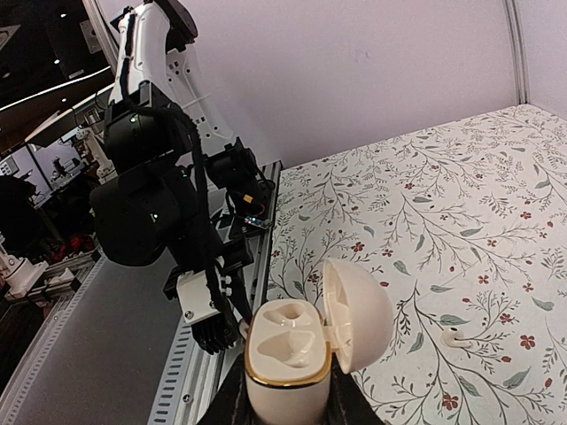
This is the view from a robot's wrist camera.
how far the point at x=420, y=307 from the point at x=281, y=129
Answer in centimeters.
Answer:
57.1 cm
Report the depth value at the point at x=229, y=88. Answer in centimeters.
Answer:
69.5 cm
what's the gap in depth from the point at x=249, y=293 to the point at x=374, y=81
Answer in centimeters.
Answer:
25.6 cm
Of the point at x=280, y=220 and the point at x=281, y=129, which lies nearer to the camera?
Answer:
The point at x=280, y=220
